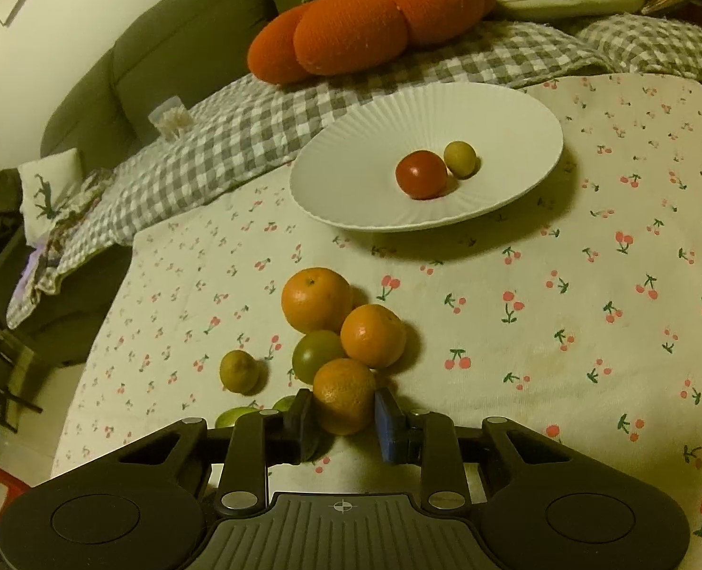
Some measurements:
The camera sees the surface at x=607, y=220 at a depth of 174 mm.
Looking through the camera, the surface at x=634, y=241 is about 156 mm away.
Comparing the surface at x=49, y=416 with the surface at x=546, y=470, the object at greater depth is the surface at x=49, y=416.
Of the pair the surface at x=88, y=75 and the surface at x=495, y=508, the one farther out is the surface at x=88, y=75.
The distance from the camera to the surface at x=529, y=307 is 165 mm.
Taking depth into account, the surface at x=49, y=416 and the surface at x=546, y=470 are 1569 mm apart.
